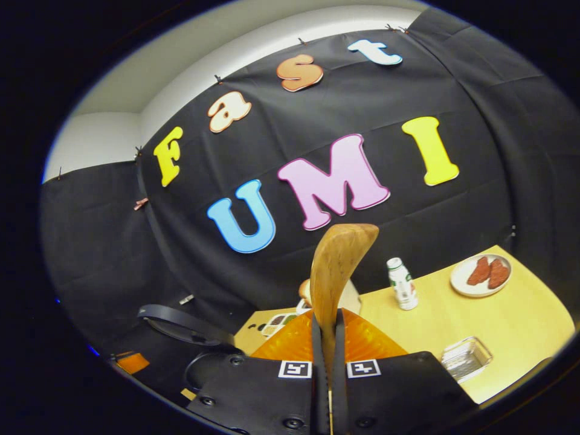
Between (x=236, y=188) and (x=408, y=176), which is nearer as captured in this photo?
(x=408, y=176)

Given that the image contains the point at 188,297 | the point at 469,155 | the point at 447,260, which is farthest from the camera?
the point at 188,297

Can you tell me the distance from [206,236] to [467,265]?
45.08 inches

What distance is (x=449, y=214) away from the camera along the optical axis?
572 millimetres

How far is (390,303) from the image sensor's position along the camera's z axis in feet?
1.708

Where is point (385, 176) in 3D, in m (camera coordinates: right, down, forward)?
(0.345, -0.177, 0.639)

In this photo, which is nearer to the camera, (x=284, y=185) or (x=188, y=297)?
(x=284, y=185)

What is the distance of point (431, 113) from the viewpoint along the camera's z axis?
516 mm

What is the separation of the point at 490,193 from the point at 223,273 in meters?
1.344

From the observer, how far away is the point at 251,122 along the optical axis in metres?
0.771

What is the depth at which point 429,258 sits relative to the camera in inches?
24.84

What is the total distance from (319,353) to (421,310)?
0.539 meters

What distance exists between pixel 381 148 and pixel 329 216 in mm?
359

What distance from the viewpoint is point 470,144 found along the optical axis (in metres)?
0.477

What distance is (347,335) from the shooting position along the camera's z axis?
8.9cm

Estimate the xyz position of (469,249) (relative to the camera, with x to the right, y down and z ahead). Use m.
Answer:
(0.751, 0.157, 0.556)

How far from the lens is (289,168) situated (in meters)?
0.756

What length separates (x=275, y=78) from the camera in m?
0.699

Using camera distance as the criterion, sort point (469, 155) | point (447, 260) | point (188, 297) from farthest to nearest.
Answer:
point (188, 297) → point (447, 260) → point (469, 155)

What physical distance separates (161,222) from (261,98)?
995mm

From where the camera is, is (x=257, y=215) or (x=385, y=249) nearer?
(x=385, y=249)

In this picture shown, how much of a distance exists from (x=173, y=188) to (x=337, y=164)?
90.4 cm

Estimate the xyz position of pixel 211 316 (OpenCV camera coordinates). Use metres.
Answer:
(-0.495, 0.648, 0.948)
